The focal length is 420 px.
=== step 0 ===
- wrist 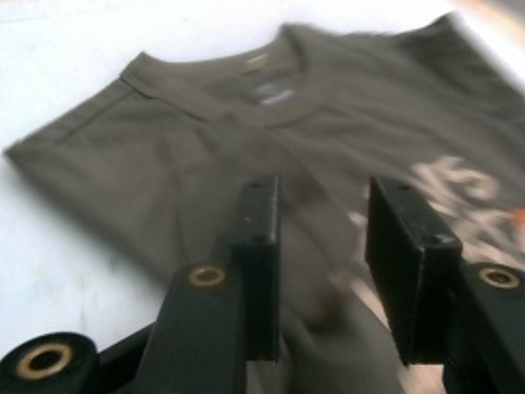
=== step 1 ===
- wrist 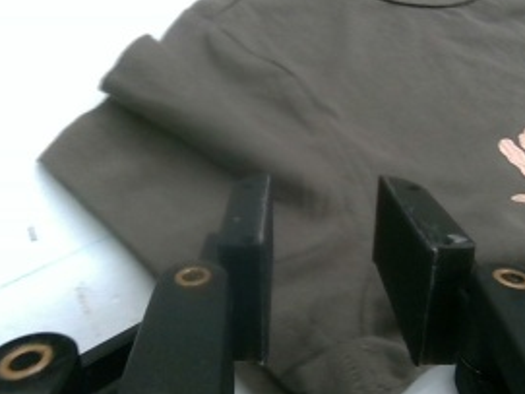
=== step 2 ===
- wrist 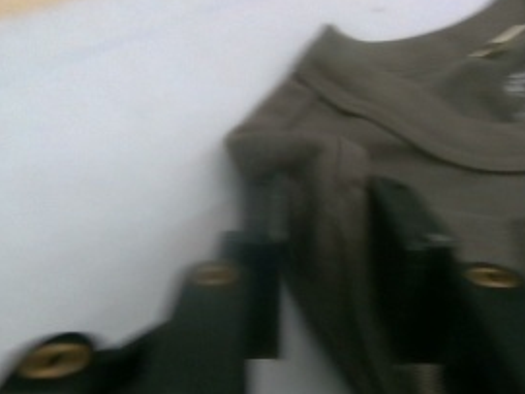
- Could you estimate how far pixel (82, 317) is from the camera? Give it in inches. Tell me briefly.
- Roughly 3.8 inches.
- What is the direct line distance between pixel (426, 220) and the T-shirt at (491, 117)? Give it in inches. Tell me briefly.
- Roughly 2.9 inches in a straight line.
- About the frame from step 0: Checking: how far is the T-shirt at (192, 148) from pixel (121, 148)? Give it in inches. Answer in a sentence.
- They're about 1.4 inches apart.
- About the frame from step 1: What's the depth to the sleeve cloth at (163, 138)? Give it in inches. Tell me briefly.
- Roughly 5.7 inches.
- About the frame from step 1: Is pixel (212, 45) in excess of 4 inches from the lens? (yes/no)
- Yes.
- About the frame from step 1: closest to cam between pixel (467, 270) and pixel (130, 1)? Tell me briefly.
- Going with pixel (467, 270).
